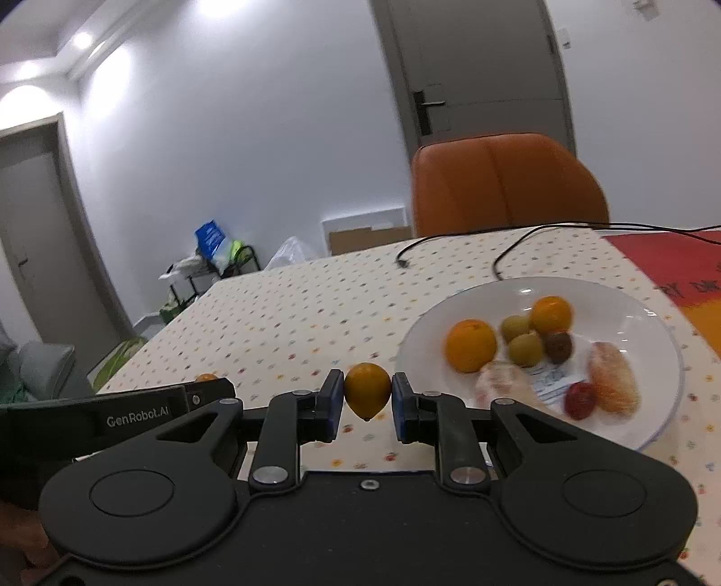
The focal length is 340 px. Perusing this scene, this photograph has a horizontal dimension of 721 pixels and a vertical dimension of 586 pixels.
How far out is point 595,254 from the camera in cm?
37.6

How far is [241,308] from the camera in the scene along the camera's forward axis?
472mm

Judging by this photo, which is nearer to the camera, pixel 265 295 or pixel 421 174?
pixel 265 295

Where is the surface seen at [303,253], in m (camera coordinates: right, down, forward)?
(-0.339, -0.227, 1.686)

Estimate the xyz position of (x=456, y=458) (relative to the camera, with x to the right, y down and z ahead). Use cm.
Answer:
(1.8, 3.3, 6.3)

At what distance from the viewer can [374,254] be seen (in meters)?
0.539

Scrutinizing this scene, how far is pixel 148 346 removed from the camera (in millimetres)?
425

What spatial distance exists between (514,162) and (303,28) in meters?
1.427

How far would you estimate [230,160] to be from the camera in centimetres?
168.5

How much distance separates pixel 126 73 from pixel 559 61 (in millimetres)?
2638

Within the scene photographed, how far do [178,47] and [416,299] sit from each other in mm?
2190

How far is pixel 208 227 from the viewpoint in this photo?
5.811ft

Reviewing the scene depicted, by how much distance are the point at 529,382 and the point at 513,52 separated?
1.688 m

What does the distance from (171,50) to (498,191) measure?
6.913 feet

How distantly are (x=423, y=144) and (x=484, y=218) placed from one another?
1050 mm

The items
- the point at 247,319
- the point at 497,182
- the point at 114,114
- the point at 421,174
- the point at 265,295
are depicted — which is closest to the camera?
the point at 247,319

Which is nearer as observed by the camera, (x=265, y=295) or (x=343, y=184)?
(x=265, y=295)

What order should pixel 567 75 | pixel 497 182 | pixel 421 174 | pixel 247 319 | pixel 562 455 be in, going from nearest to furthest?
pixel 562 455
pixel 247 319
pixel 421 174
pixel 497 182
pixel 567 75

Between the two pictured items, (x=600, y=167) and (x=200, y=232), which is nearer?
(x=600, y=167)

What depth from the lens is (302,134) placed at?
5.164 feet

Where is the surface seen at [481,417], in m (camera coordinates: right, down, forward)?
(0.031, 0.034, 0.087)

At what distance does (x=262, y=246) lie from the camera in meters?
1.907

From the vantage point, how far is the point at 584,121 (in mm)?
1167
